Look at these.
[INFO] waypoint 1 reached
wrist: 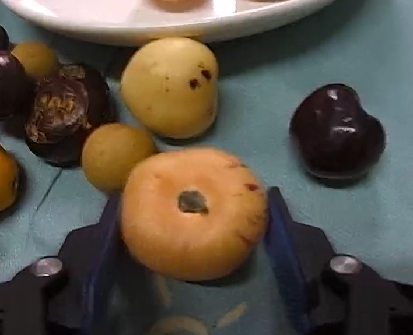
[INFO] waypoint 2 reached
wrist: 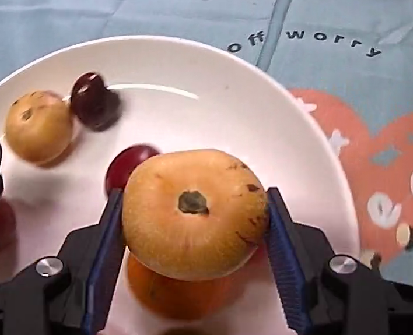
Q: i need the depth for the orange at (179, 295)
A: I'd say 13.8 cm.
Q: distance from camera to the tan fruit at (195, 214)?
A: About 10.3 cm from the camera.
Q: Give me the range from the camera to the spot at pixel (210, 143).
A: Estimated at 20.7 cm.
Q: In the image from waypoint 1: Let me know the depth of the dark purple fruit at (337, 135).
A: Maybe 11.6 cm.
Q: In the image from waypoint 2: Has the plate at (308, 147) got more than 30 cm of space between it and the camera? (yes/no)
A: No.
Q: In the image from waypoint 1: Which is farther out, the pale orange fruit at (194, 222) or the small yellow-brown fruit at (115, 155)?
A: Probably the small yellow-brown fruit.
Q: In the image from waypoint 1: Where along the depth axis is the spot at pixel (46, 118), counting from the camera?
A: About 13.0 cm.
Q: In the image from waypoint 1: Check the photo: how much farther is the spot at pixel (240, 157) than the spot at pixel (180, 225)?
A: Close to 3.8 cm.
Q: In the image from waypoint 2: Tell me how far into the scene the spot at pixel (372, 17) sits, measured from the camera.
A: I'd say 24.4 cm.
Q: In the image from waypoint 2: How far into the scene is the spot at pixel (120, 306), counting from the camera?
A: Around 17.4 cm.
